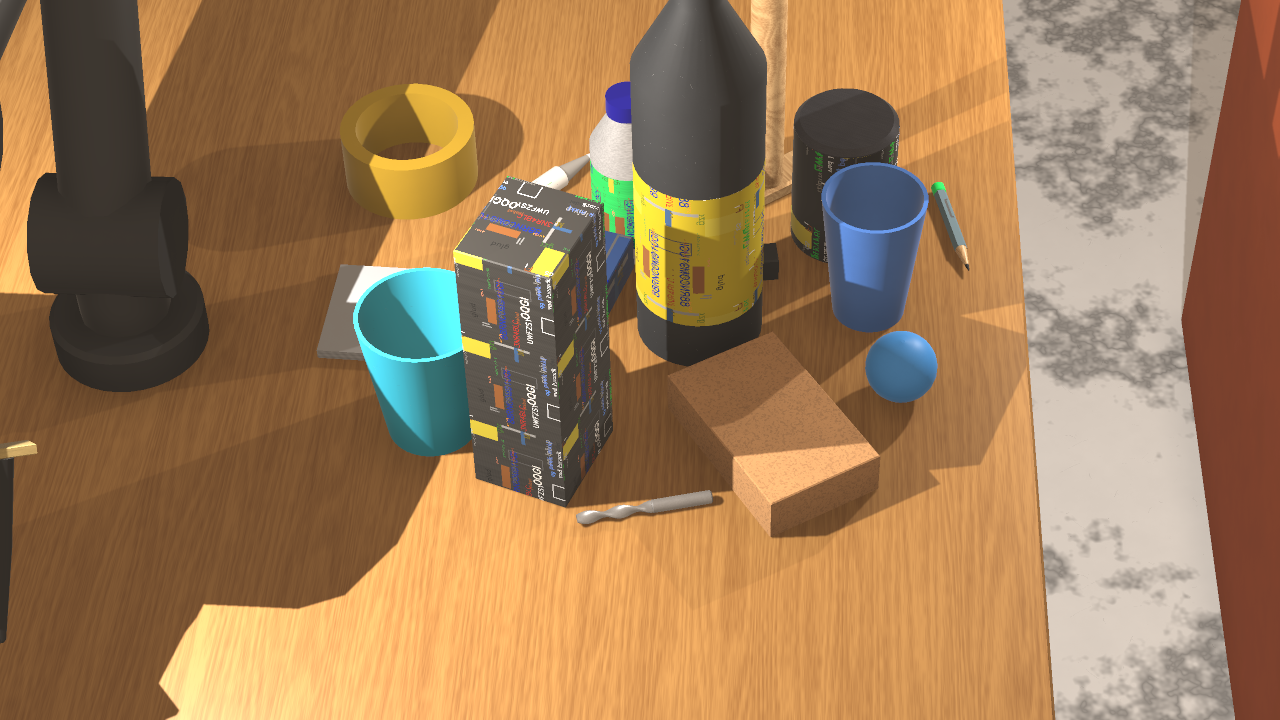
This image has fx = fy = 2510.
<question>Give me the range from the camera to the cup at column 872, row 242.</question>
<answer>1.68 m.</answer>
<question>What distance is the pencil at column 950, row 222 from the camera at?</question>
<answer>Close to 1.82 m.</answer>
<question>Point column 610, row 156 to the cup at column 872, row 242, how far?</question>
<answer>Around 0.20 m.</answer>
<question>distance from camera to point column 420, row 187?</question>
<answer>1.83 m, roughly.</answer>
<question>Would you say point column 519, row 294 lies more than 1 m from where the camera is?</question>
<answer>yes</answer>
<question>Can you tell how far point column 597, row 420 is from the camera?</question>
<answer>Close to 1.66 m.</answer>
